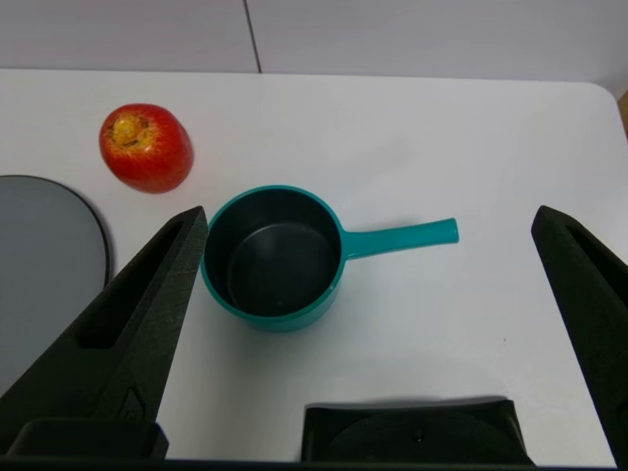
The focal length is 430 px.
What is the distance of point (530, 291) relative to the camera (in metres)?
0.372

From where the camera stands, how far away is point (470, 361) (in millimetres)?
347

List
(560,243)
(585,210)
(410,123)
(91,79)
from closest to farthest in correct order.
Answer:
(560,243)
(585,210)
(410,123)
(91,79)

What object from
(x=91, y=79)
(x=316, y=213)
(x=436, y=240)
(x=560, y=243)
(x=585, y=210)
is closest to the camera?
(x=560, y=243)

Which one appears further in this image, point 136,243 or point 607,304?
point 136,243

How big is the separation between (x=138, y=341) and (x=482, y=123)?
1.496 ft

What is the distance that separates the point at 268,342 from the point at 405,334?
4.59 inches

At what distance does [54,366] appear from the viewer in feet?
0.246

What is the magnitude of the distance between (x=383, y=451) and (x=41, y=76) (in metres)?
0.547

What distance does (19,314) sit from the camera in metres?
0.376

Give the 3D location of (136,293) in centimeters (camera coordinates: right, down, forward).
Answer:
(-3.9, 1.3, 9.6)

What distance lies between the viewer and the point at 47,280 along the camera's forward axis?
386 millimetres

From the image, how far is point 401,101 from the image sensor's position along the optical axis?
1.563 ft

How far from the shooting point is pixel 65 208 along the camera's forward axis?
406 mm

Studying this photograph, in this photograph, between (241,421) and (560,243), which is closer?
(560,243)

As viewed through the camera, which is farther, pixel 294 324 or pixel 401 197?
pixel 401 197

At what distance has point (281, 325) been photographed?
1.054 ft

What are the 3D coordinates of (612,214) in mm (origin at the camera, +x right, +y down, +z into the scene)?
(293, -21, 403)

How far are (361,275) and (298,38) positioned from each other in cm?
26.0

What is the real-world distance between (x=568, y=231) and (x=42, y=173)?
491 millimetres

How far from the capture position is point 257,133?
46.4 cm

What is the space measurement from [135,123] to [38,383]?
0.344 metres

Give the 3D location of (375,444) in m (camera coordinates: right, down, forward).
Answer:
(0.043, 0.148, 0.297)
